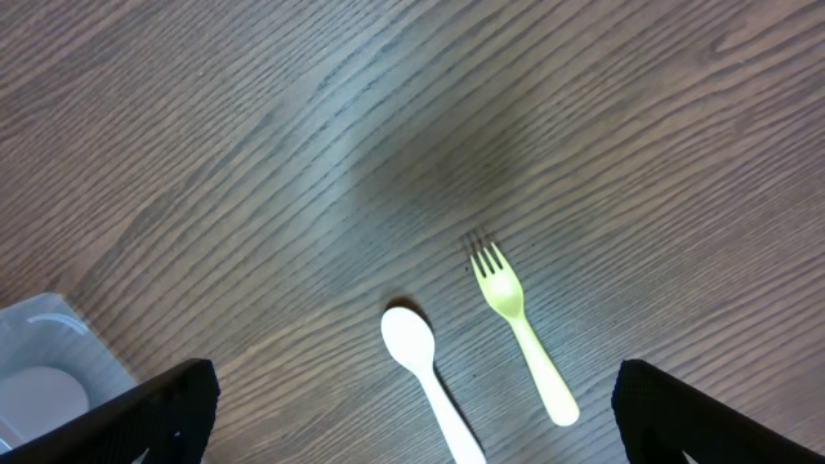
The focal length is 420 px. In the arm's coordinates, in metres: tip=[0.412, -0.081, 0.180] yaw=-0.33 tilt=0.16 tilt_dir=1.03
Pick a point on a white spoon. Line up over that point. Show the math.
White spoon: at (405, 329)
Spot straight below the gripper: (401, 207)
Gap right in the picture ~ 0.003 m
Gap up in the picture ~ -0.086 m
Picture right, in the arm's axes = (cos(yaw), sin(yaw)) = (cos(-0.33), sin(-0.33)) = (0.946, -0.324)
Picture up, in the arm's axes = (-sin(yaw), cos(yaw)) = (0.324, 0.946)
Move = gap right * picture right + gap up * picture up = 0.003 * (0.946, -0.324) + (-0.086) * (0.324, 0.946) = (-0.025, -0.082) m
Target = tip + move = (0.412, -0.081) + (-0.025, -0.082) = (0.387, -0.163) m
Distance to move = sqrt((-0.025)**2 + (-0.082)**2) = 0.086 m
Lined up to begin with (within 0.02 m)? 0.086 >= 0.02, so no
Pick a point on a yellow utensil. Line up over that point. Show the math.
Yellow utensil: at (499, 284)
Spot straight below the gripper: (401, 207)
Gap right in the picture ~ 0.066 m
Gap up in the picture ~ -0.051 m
Picture right, in the arm's axes = (cos(yaw), sin(yaw)) = (cos(-0.33), sin(-0.33)) = (0.946, -0.324)
Picture up, in the arm's axes = (-sin(yaw), cos(yaw)) = (0.324, 0.946)
Move = gap right * picture right + gap up * picture up = 0.066 * (0.946, -0.324) + (-0.051) * (0.324, 0.946) = (0.046, -0.070) m
Target = tip + move = (0.412, -0.081) + (0.046, -0.070) = (0.458, -0.151) m
Distance to move = sqrt(0.046**2 + (-0.070)**2) = 0.084 m
Lined up to begin with (within 0.02 m)? 0.084 >= 0.02, so no
